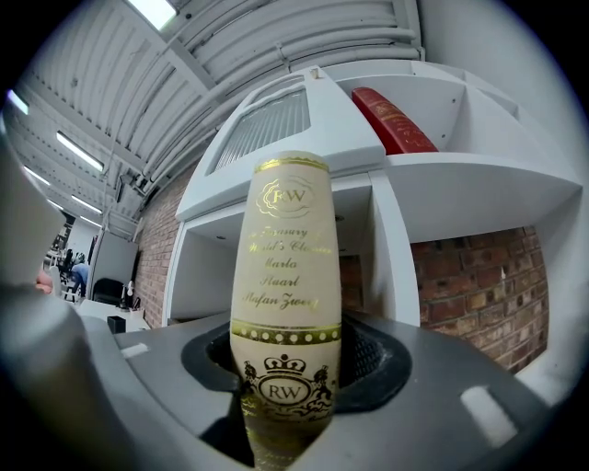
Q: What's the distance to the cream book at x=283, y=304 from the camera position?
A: 5.7 centimetres.
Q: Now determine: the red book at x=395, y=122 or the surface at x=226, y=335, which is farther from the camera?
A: The red book at x=395, y=122.
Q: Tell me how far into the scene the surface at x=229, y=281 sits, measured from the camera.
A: 26.5 centimetres.
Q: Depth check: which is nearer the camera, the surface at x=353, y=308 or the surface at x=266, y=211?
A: The surface at x=266, y=211.
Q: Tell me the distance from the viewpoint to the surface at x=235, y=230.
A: 19.0 centimetres.
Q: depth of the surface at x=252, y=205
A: 8.0 centimetres.
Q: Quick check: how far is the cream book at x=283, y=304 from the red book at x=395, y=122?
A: 24.5 centimetres.
